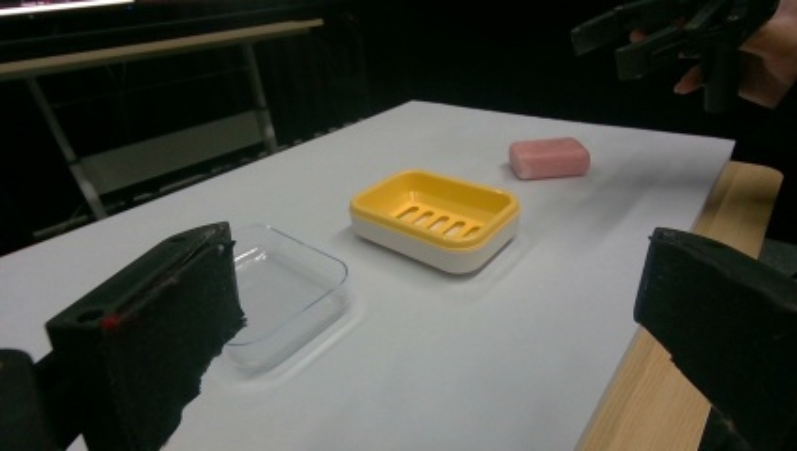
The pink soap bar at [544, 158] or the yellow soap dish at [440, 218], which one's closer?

yellow soap dish

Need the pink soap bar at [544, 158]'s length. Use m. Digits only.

0.080

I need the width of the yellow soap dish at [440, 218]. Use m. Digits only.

0.134

